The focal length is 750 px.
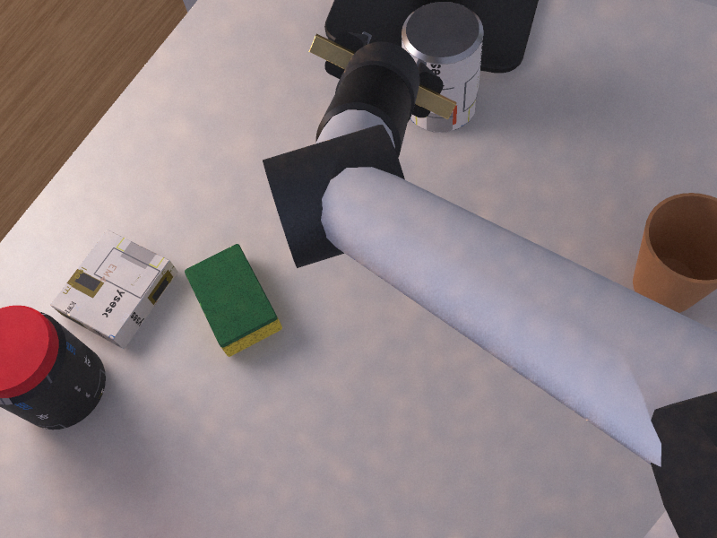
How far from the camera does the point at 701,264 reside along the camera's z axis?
25.63 inches

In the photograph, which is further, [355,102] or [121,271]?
[121,271]

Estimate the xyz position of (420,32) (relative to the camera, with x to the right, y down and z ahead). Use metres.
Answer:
(0.056, -0.214, 0.676)

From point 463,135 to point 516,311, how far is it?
1.691 ft

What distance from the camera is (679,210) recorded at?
0.62 meters

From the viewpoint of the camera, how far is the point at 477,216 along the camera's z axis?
32.0cm

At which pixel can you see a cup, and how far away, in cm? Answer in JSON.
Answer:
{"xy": [680, 249], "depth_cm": 66.0}

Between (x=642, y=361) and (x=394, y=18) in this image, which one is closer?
(x=642, y=361)

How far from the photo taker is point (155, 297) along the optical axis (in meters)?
0.70

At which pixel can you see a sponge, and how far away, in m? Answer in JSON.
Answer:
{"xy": [233, 300], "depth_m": 0.663}

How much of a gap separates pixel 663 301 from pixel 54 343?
498 millimetres

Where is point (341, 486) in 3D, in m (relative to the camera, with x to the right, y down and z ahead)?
(-0.014, 0.179, 0.616)

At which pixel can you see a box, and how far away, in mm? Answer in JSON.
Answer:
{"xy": [115, 288], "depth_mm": 684}

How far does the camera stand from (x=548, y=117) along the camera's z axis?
29.78 inches

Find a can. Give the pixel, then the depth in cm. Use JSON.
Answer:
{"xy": [447, 56], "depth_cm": 66.1}

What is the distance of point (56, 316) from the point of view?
0.71 metres

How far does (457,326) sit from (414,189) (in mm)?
76

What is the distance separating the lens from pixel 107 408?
66.2 cm

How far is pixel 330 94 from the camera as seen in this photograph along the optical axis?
0.79 metres

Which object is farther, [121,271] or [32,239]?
[32,239]

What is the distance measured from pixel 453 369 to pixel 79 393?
318mm
